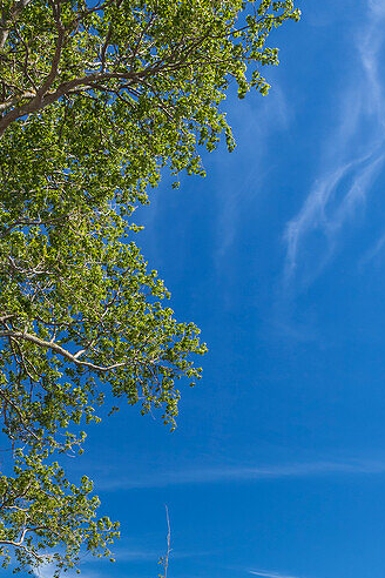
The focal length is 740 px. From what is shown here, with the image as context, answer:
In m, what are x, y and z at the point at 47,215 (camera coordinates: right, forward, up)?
(-3.11, 16.37, 1.50)

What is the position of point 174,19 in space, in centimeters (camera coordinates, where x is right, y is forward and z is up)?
(-34, 1444, 474)

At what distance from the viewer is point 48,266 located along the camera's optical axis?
1623cm

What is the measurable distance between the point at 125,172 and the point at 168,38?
387 cm

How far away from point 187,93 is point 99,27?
2192mm

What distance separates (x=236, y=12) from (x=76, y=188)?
4.59 metres

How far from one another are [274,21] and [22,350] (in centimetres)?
857

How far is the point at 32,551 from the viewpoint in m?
17.1

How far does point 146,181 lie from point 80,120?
6.85 feet

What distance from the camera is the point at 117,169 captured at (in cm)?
1765

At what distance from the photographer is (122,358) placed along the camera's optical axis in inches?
653

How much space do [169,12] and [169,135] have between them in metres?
2.91

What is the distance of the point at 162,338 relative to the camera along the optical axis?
16648mm

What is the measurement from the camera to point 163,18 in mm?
14616

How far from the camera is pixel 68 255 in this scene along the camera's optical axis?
646 inches

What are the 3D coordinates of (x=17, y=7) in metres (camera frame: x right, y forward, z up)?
(-3.39, 15.43, 5.30)

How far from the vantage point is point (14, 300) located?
15874 mm

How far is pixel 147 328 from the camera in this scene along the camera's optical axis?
1664cm
